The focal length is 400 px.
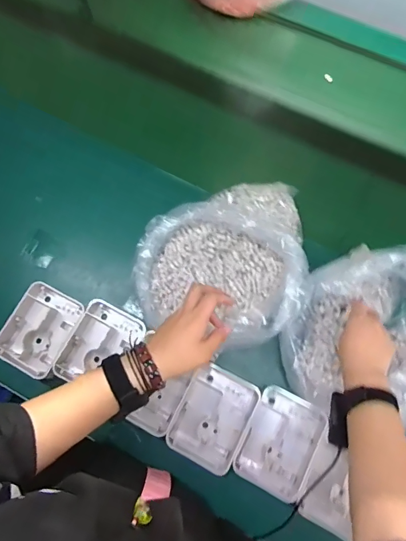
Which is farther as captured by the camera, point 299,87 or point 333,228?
point 333,228

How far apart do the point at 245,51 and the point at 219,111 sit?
0.125 meters

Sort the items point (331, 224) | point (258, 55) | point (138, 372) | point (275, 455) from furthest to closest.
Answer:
point (331, 224)
point (258, 55)
point (275, 455)
point (138, 372)

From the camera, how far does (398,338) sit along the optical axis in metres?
0.593

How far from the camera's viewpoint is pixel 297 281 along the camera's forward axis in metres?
0.561

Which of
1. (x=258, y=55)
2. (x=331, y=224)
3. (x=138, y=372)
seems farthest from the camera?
(x=331, y=224)

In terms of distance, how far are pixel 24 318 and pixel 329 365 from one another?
1.564 feet

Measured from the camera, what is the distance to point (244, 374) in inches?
24.22

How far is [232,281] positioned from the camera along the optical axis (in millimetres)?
625

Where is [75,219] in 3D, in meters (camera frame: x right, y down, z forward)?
(-0.265, -0.106, 0.828)

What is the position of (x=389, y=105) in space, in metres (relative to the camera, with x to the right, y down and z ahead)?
(0.387, -0.343, 0.828)

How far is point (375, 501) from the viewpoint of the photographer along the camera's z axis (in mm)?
382

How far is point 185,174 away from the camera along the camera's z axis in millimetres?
914

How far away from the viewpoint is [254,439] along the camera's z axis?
585mm

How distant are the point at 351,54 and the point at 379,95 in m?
0.100

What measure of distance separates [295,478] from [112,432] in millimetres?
274

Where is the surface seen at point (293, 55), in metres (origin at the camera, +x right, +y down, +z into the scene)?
(0.186, -0.441, 0.820)

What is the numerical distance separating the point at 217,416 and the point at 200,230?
289 millimetres

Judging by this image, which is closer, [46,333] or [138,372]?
[138,372]

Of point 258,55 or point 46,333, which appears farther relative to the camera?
point 258,55

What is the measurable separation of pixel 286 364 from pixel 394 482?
0.726ft

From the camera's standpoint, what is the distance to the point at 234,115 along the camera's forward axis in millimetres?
883

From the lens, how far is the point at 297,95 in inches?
33.90
